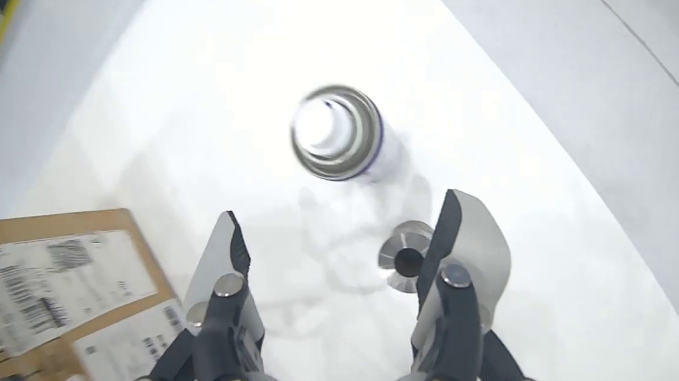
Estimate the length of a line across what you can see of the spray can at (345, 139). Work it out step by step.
Real size ≈ 4.2 cm
Edges: (345, 180), (346, 87)
Apparent size = sqrt((346 - 345)^2 + (180 - 87)^2) = 93 px
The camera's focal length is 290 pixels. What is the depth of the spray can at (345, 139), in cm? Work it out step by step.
Distance = focal length * real size / apparent size = 290 * 4.2 / 93 = 13.1 cm
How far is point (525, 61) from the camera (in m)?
0.730
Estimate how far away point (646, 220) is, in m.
0.685
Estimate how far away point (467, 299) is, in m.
0.074
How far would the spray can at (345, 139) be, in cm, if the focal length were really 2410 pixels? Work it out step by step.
Distance = focal length * real size / apparent size = 2410 * 4.2 / 93 = 108.8 cm
